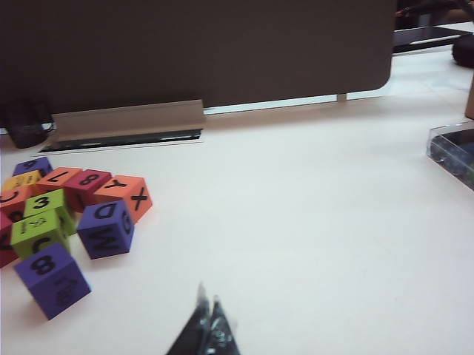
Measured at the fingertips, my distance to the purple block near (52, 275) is 31.8 cm.
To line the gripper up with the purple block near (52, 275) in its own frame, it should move 18.8 cm left and 18.6 cm down.
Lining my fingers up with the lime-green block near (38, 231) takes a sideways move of 24.5 cm left.
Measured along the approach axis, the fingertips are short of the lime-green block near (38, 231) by 25.2 cm.
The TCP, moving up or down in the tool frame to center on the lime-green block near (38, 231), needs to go 19.3 cm down.
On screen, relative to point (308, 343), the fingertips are higher.
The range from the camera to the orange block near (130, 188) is 47.1 cm.
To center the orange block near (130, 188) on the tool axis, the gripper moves 15.3 cm left and 18.0 cm down.
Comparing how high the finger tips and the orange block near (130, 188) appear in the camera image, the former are lower.
